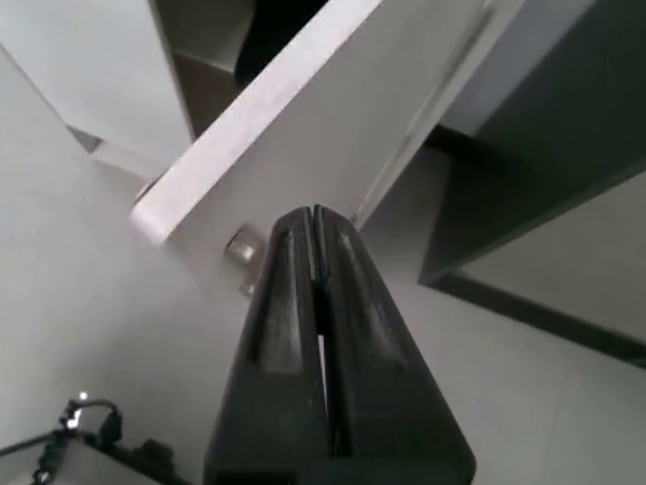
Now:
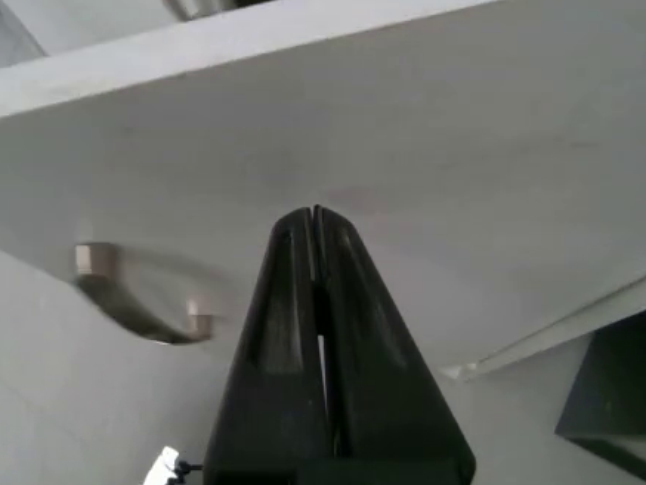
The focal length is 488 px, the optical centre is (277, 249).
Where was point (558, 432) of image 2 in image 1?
[420, 281]
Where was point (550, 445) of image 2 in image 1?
[410, 295]
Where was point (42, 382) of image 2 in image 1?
out of view
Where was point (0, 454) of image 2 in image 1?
out of view
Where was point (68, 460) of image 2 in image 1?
out of view
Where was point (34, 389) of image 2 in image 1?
out of view
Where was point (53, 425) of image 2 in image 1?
out of view
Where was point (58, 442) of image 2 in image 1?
out of view
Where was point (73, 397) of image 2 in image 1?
out of view
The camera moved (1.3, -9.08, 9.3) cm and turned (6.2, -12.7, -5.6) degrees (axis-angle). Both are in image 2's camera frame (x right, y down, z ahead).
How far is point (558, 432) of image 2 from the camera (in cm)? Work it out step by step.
In image 1: (420, 281)
Lens distortion: small
Corrected for the turn = (420, 281) rotated by (-6.2, 12.7, 5.6) degrees = (544, 362)
Parallax in y = 362 - 432 = -70 px
Pixels from centre = 362 - 249 = 113 px
Depth = (focal length * move down - pixels from centre * move ahead) / parallax = (488 * (-9.08) - 113 * 9.3) / (-70) = (-4431.04 - 1050.9) / (-70) = -5481.94 / (-70) = 78.3 cm
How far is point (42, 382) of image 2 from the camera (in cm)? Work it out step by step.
In image 1: out of view, so can't triangulate
Estimated depth ≈ 101.4 cm
